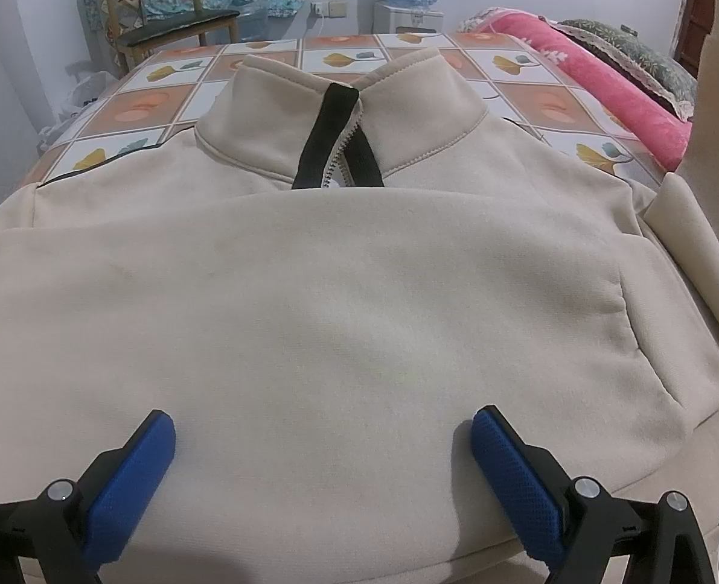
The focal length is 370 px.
Find the depth of point column 554, row 178. Give it in cm. Roughly is fine. Reply in plain English.
It's roughly 21cm from the lens.
how far away is point column 312, row 453 from point column 19, row 286
Give it in cm. Roughly is fine. Reply in plain English.
Straight line: 17cm.
Tell me the distance between point column 230, row 496 and point column 554, row 178. Give it in cm. Roughly is fine. Reply in plain English.
The distance is about 24cm.
What's the camera's distance to point column 230, row 496, in cm? Roughly is fine. Reply in plain English.
Somewhere near 9cm.
Where along the depth axis is point column 300, row 23, counting from the camera, in cm? Roughly is fine. Reply in plain English.
Point column 300, row 23 sits about 148cm away.
Is the camera more than 20cm away from point column 521, row 512? True or false?
false
So how far away from us is point column 312, row 453 in this picture, in cm? Roughly is fine. Reply in plain English.
Roughly 10cm from the viewpoint.
